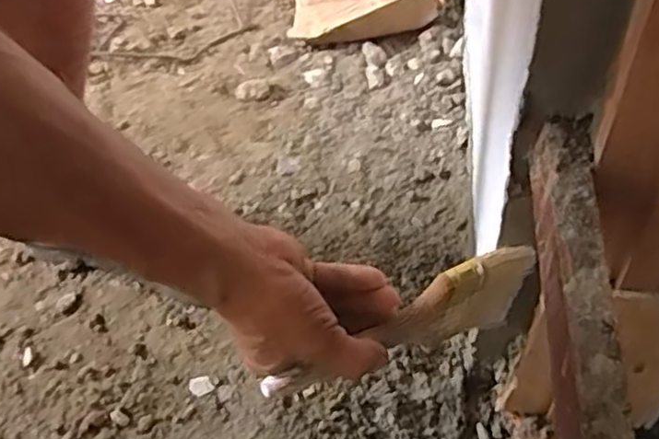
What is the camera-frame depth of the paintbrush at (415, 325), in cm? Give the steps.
Edges: (265, 398), (535, 261)
Real size across the line of sight ≈ 21.4 cm
Size in pixels = √((535 - 265)² + (398 - 261)²) = 303 px
Focal length ≈ 680 px
Distance = focal length × real size / size in pixels = 680 × 21.4 / 303 = 48.0 cm
